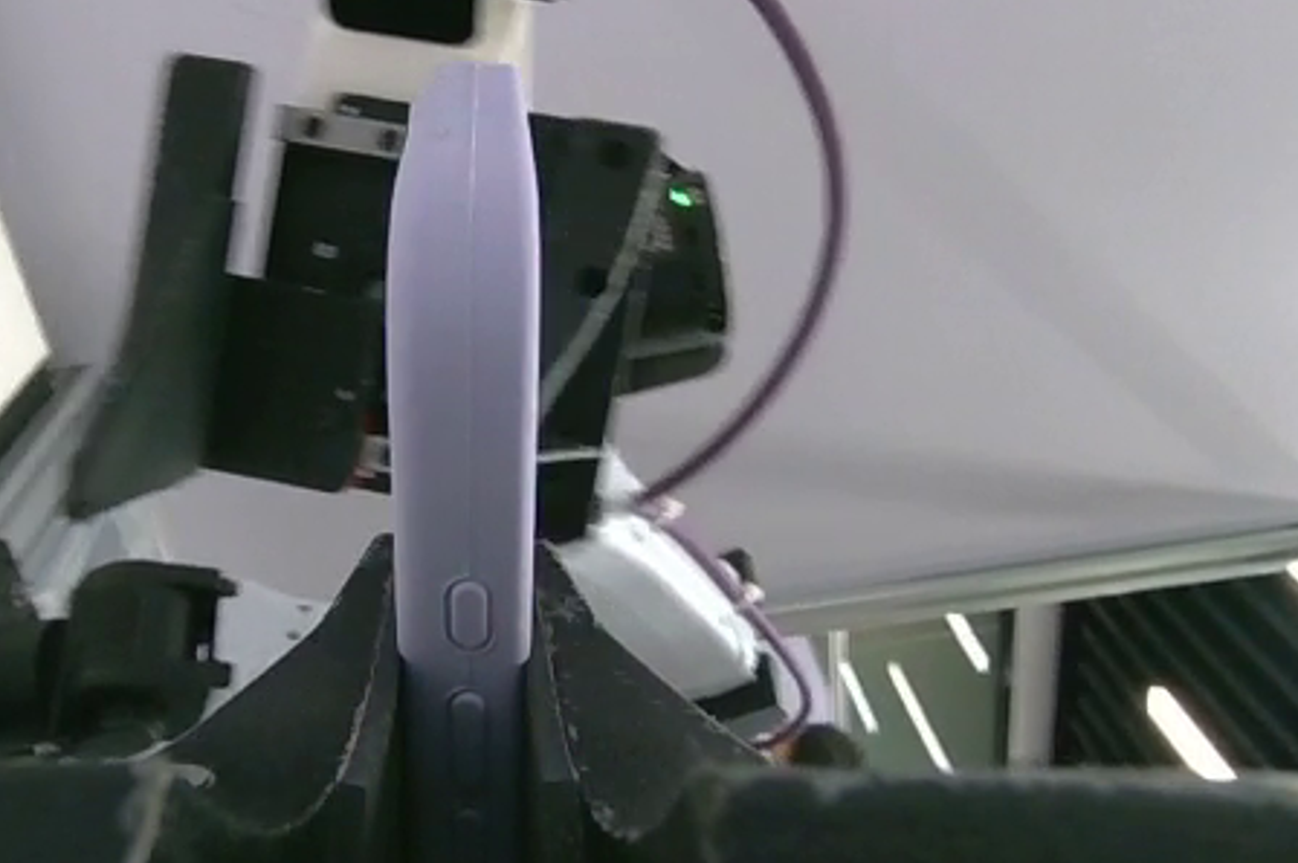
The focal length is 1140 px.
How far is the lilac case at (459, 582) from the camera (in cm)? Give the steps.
Physical span ≈ 1.2 cm
Endpoints: (395, 582), (531, 584)
Span in pixels = √((531 − 395)² + (584 − 582)²) = 136 px
Distance from the camera = focal length × physical span ÷ span in pixels = 1140 × 1.2 ÷ 136 = 10.1 cm
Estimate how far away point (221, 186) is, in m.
0.265
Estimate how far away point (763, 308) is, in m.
0.805
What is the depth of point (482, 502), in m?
0.098
